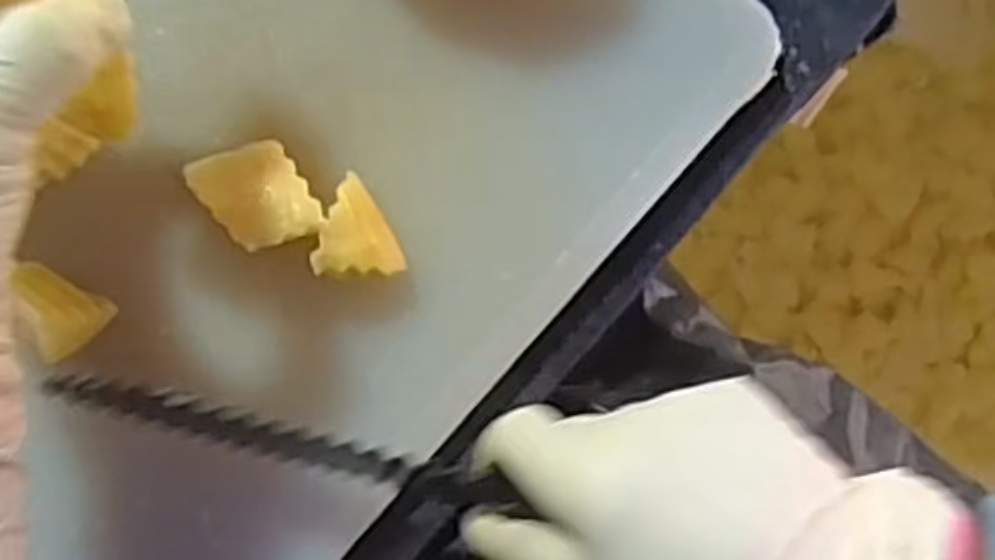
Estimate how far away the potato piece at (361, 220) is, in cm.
36.3
